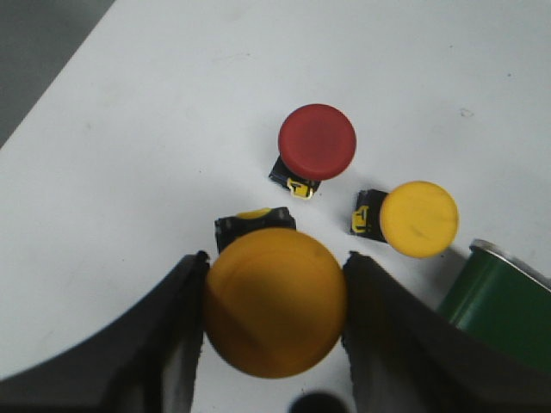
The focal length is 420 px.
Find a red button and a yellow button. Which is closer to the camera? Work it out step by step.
Red button: at (316, 142), depth ≈ 20.5 cm
Yellow button: at (274, 310), depth ≈ 11.1 cm
Comparison: 11.1 < 20.5
Closer: yellow button
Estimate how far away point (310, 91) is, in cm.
28.5
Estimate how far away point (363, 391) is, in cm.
10.6
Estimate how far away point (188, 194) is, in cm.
27.5
